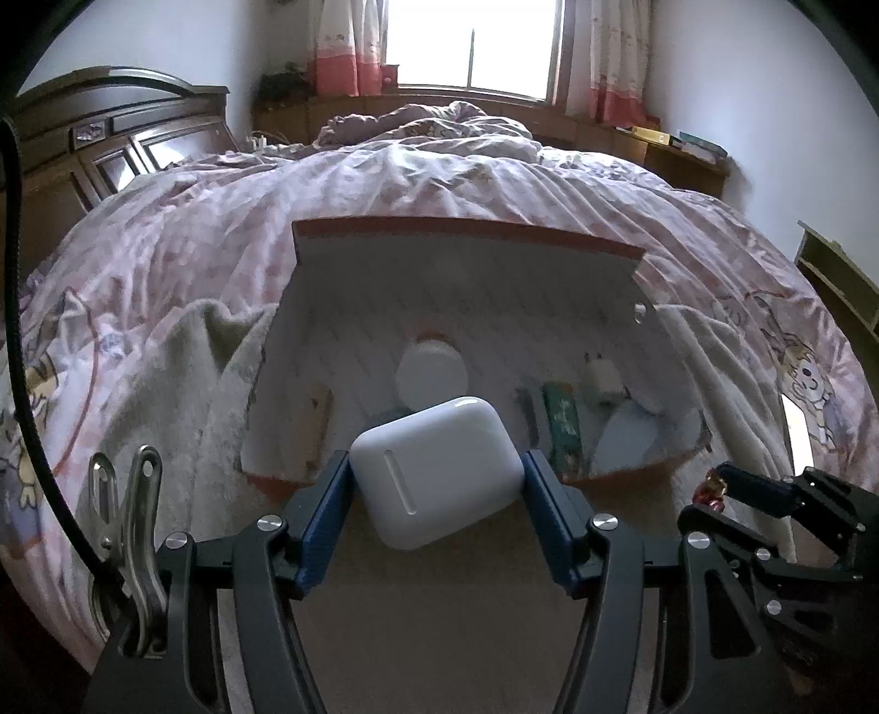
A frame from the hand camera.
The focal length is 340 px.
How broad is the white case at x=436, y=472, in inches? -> 2.1 inches
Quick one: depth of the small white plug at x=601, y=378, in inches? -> 8.8 inches
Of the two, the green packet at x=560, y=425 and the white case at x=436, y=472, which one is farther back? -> the green packet
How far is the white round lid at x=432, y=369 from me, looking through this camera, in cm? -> 19.0 centimetres
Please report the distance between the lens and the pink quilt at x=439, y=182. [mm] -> 433 millimetres
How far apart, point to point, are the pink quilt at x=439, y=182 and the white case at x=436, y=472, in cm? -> 44.6 centimetres
